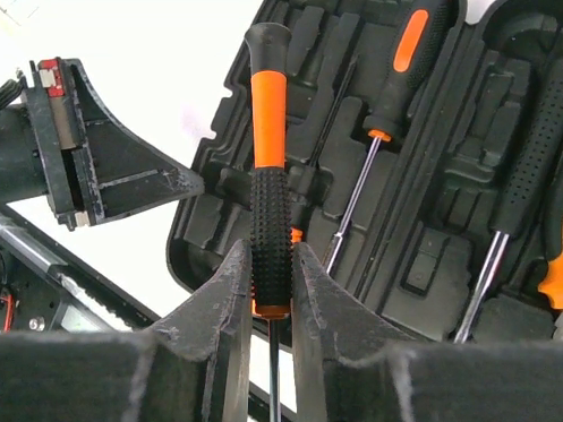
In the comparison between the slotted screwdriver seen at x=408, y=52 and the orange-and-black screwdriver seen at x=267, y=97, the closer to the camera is the orange-and-black screwdriver.
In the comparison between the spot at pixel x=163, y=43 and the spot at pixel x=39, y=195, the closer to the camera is the spot at pixel x=39, y=195.
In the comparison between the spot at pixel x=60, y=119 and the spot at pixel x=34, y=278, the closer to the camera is the spot at pixel x=60, y=119.
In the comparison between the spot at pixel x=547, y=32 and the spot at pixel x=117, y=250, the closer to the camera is the spot at pixel x=547, y=32.
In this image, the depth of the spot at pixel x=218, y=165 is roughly 12.6 inches.
